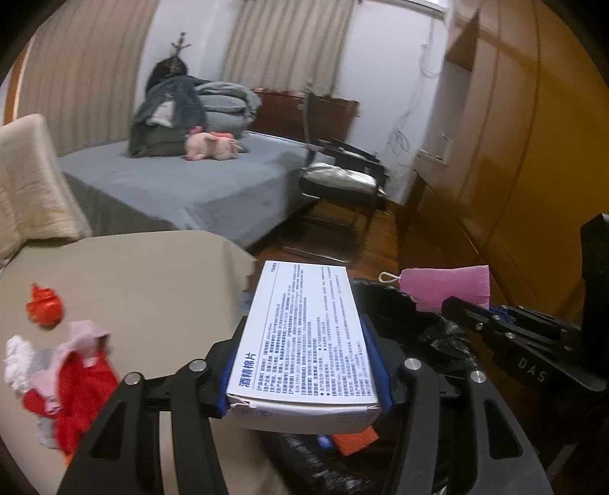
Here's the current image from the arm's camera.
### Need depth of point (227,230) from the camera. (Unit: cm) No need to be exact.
87 centimeters or so.

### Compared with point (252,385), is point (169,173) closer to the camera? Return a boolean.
False

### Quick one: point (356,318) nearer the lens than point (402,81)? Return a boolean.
True

